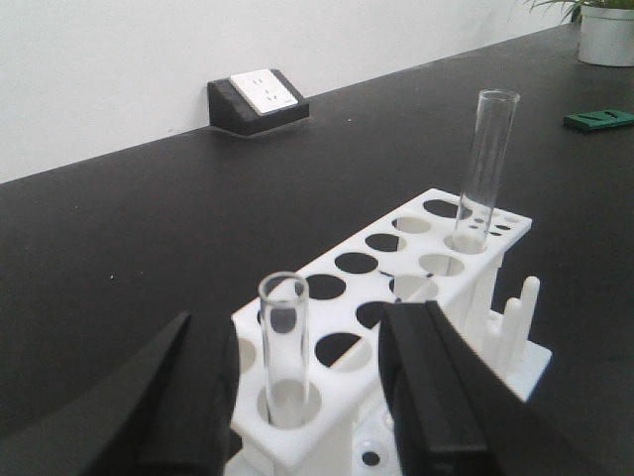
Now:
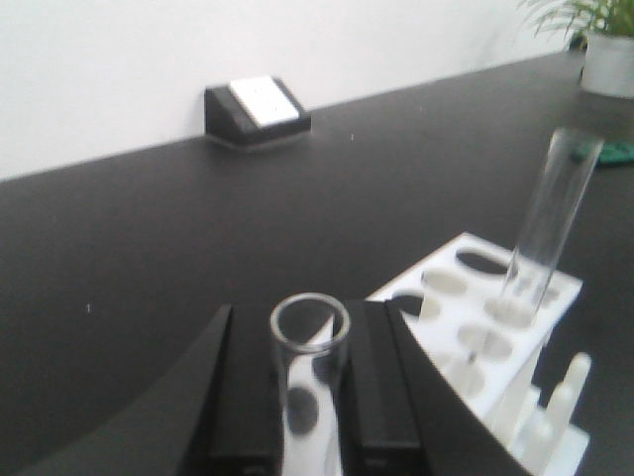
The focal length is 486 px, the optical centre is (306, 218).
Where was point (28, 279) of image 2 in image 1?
[58, 256]
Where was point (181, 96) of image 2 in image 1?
[186, 91]
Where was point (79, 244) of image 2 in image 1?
[101, 226]
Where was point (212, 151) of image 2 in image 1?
[217, 140]
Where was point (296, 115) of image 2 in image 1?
[295, 102]
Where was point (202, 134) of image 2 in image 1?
[207, 125]
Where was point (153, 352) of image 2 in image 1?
[170, 308]
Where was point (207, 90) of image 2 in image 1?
[210, 85]
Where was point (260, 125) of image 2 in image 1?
[261, 113]
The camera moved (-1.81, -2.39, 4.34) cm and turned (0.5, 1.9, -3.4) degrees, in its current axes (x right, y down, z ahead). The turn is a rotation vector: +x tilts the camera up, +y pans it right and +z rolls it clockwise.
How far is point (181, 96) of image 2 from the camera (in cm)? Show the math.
In image 1: (186, 91)
Lens distortion: small
Without the rotation = (186, 91) rotated by (-0.5, -1.9, 3.4) degrees = (177, 87)
Shift in y = 87 - 96 = -9 px, too small to triangulate
Depth by eye ≈ 68.6 cm
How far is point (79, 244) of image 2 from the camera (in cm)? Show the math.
In image 1: (101, 226)
Lens distortion: small
Without the rotation = (101, 226) rotated by (-0.5, -1.9, 3.4) degrees = (81, 218)
Shift in y = 218 - 244 = -26 px
Pixels from centre = 218 - 218 = 0 px
Depth = (focal length · move down - pixels from centre · move ahead) / shift = (486 · (-2.39) - 0 · 4.34) / (-26) = (-1161.54 - 0) / (-26) = -1161.54 / (-26) = 44.7 cm
